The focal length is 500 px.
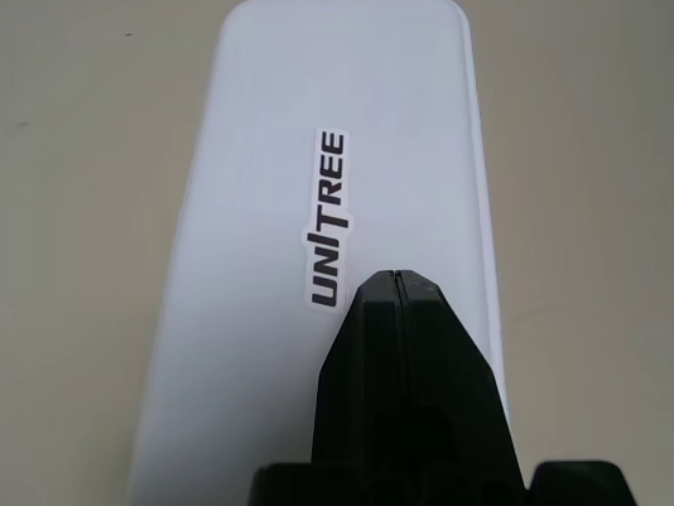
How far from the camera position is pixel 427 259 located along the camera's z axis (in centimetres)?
12.8

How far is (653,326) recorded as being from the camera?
0.455 ft

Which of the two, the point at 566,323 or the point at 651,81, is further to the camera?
the point at 651,81

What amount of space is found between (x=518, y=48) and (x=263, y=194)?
0.119 m

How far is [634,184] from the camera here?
0.523 ft

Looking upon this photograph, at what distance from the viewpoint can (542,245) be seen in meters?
0.152

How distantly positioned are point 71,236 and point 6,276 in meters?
0.022

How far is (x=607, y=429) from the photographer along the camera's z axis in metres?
0.128

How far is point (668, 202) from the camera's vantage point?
156mm

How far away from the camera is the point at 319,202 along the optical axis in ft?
0.448

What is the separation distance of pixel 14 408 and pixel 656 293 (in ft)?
0.610

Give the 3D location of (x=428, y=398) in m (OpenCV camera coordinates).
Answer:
(0.014, 0.023, 0.077)

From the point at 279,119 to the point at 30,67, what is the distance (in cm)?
12.4

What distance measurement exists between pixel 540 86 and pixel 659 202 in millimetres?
59

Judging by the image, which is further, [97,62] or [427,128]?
[97,62]

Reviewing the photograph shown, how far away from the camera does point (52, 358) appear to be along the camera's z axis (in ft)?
0.471

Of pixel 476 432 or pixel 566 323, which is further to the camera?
pixel 566 323

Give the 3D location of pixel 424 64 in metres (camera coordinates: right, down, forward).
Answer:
(0.027, -0.057, 0.151)

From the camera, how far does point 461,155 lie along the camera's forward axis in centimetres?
14.0

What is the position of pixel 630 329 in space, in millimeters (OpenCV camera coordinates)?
(85, 22, 139)

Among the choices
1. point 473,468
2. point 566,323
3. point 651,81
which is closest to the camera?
point 473,468

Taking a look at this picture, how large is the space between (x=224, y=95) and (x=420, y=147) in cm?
6.2

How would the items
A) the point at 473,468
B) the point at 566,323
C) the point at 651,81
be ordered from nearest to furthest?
the point at 473,468, the point at 566,323, the point at 651,81
